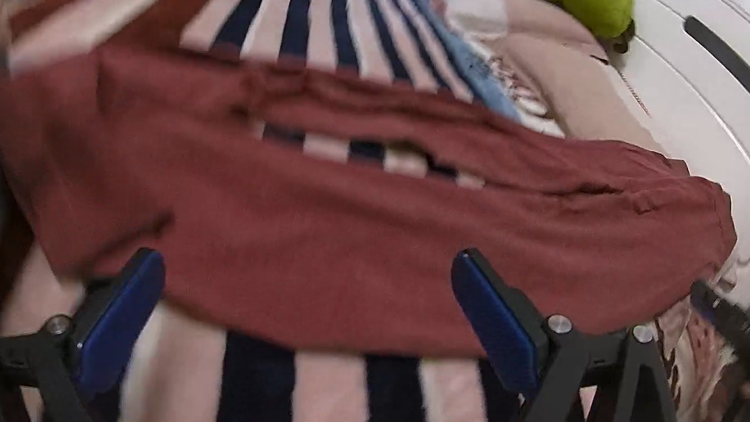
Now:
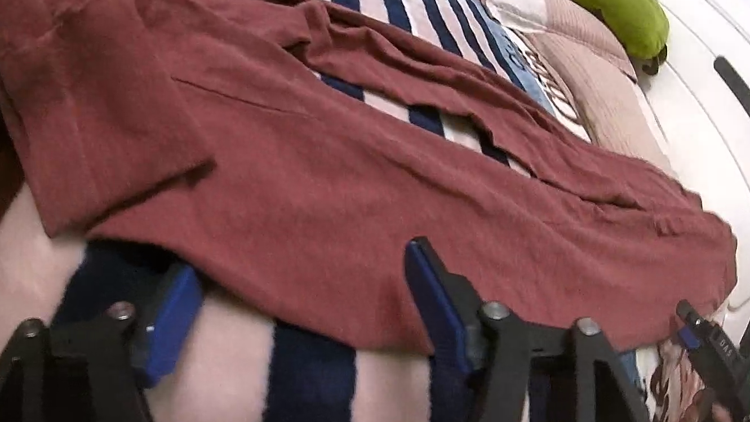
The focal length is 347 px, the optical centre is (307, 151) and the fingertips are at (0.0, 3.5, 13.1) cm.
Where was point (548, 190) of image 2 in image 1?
[502, 194]
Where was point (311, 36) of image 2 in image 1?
[248, 101]
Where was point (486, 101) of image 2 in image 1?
[432, 121]
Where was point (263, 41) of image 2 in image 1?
[207, 112]
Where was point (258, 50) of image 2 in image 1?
[204, 121]
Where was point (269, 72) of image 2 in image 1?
[212, 138]
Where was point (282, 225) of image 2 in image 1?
[230, 258]
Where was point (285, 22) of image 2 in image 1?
[226, 92]
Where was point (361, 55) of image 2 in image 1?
[303, 103]
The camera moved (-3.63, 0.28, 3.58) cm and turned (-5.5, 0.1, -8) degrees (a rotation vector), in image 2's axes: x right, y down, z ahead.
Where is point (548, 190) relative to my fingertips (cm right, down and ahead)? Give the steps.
In image 1: (502, 194)
Lens distortion: too large to triangulate
Depth ~ 23.8 cm
Right of the camera ~ 20.2 cm
Down from the camera ~ 3.3 cm
From the fingertips = (right, down, depth) - fingertips = (20.2, 3.3, 23.8) - (0.0, 3.5, 13.1) = (20.2, -0.2, 10.7) cm
Would the fingertips close on that exact spot? no
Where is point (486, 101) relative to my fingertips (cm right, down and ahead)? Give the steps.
In image 1: (432, 121)
Lens distortion: too large to triangulate
Depth ~ 28.6 cm
Right of the camera ~ 16.4 cm
Down from the camera ~ -4.6 cm
From the fingertips = (right, down, depth) - fingertips = (16.4, -4.6, 28.6) - (0.0, 3.5, 13.1) = (16.4, -8.1, 15.5) cm
Would the fingertips close on that exact spot? no
